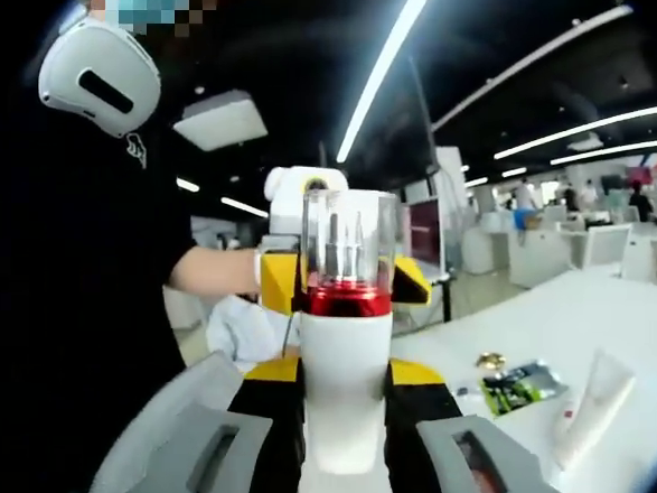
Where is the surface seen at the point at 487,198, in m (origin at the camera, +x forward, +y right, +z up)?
(4.132, 3.328, 1.033)

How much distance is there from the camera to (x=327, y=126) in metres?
3.234

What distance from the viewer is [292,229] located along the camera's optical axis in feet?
0.699

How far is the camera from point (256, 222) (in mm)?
4897

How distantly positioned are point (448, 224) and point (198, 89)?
14.250 feet

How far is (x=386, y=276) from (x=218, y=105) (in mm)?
2748

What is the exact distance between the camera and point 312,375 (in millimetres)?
88

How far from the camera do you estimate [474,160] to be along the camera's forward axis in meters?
4.513

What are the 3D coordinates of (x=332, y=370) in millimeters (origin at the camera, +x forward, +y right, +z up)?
(86, 1, -49)

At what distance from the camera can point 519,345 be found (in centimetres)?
37.7

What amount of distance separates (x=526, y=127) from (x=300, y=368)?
17.239ft

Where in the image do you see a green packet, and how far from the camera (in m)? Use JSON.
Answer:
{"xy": [519, 384], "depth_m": 0.264}

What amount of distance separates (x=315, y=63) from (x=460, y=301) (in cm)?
314.9

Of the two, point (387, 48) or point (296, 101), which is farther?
point (296, 101)

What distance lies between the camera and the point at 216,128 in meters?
2.381

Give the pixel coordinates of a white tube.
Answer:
(592, 408)

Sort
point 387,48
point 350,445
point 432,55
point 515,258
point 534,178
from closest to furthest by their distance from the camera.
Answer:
point 350,445 < point 387,48 < point 432,55 < point 515,258 < point 534,178

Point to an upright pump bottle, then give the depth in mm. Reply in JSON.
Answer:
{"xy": [346, 340], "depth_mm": 86}

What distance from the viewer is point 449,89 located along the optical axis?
95.44 inches

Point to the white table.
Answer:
[635, 317]

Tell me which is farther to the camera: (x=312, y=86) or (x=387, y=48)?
(x=312, y=86)
